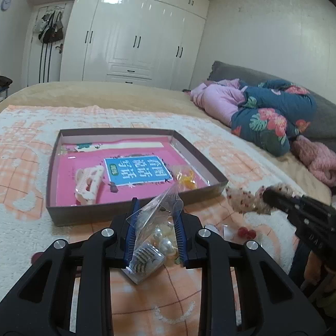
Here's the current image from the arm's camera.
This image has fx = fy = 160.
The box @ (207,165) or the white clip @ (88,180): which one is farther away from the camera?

box

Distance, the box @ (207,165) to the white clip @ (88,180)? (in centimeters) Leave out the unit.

24.1

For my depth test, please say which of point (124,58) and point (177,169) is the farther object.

point (124,58)

